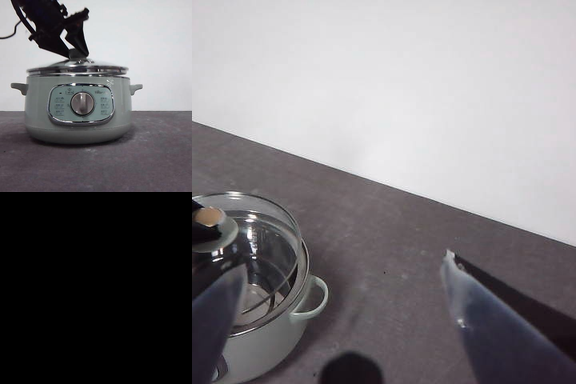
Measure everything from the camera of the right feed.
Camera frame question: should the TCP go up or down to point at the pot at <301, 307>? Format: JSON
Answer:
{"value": "down"}
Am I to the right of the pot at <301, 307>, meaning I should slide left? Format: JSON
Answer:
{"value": true}
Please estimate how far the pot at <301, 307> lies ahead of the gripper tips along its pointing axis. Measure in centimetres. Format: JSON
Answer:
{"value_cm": 28.6}
